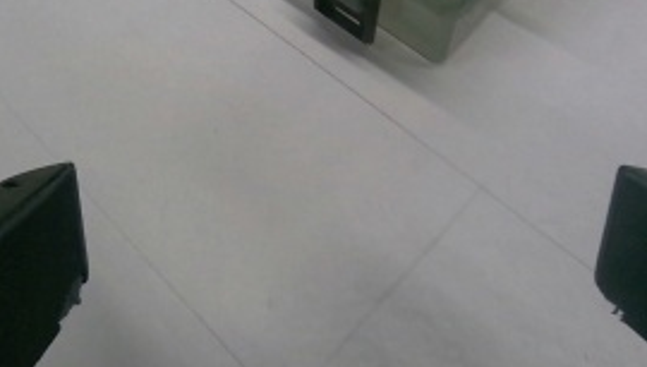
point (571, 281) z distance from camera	16.2cm
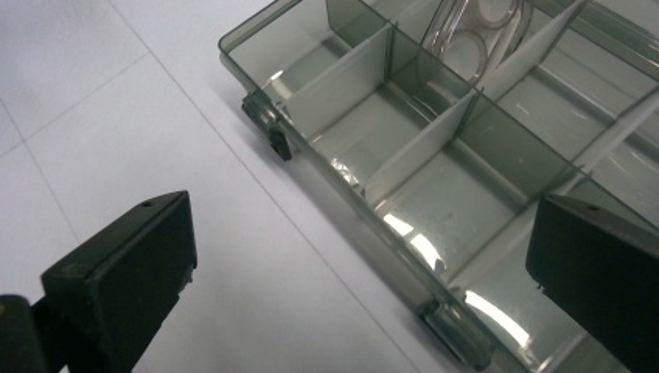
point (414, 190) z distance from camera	16.1cm
